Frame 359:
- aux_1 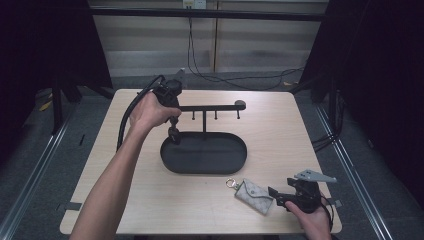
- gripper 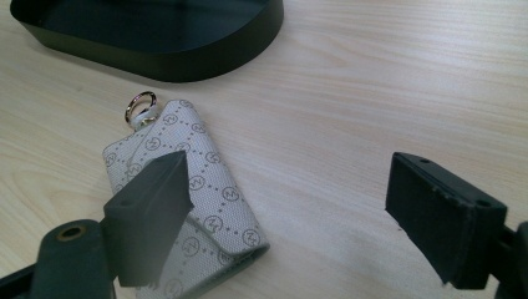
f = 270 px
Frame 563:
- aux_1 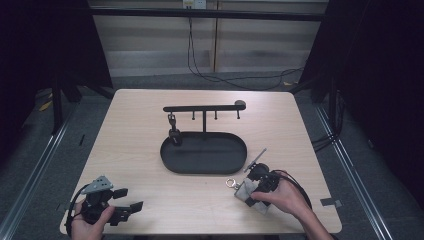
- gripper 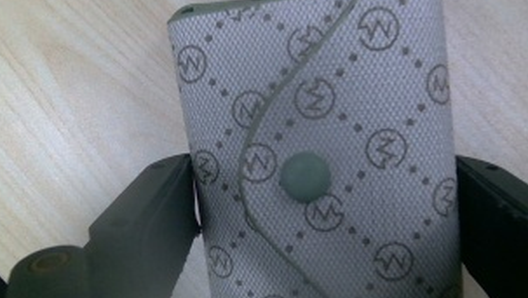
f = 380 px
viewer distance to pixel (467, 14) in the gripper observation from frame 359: 8.0 inches
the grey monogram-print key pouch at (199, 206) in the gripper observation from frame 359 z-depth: 5.0 inches
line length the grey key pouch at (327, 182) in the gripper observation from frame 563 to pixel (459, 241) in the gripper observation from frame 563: 1.2 inches
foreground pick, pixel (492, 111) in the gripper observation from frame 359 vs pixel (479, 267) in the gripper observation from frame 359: pixel (479, 267) in the gripper observation from frame 359
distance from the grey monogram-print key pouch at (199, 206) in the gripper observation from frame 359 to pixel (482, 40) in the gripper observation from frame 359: 8.6 inches
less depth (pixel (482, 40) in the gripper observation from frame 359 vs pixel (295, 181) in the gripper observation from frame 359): pixel (295, 181) in the gripper observation from frame 359
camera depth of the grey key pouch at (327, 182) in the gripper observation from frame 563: 3.1 inches
